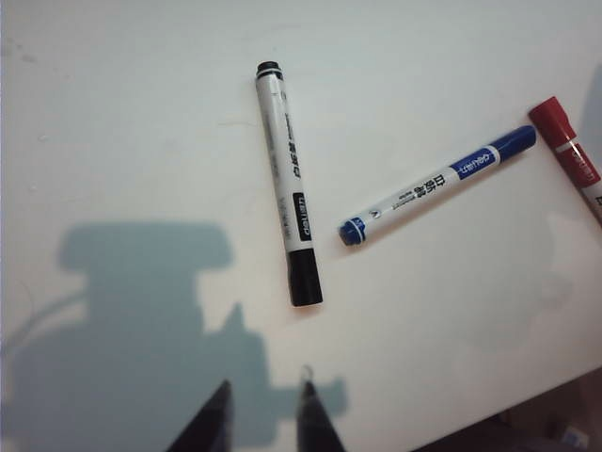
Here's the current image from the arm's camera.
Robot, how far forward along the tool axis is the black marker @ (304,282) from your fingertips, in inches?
5.0
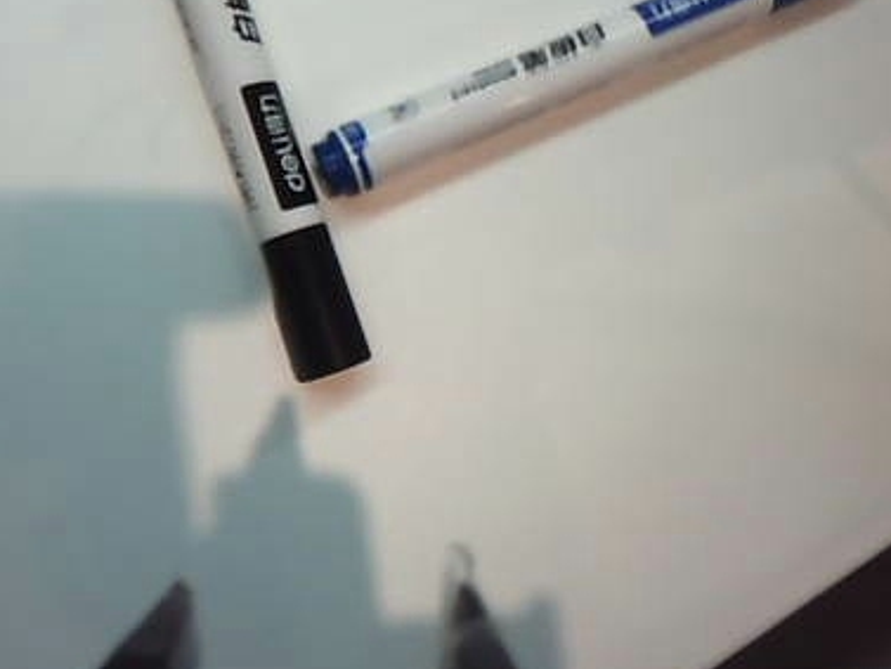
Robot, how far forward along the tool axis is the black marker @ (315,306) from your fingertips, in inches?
4.7
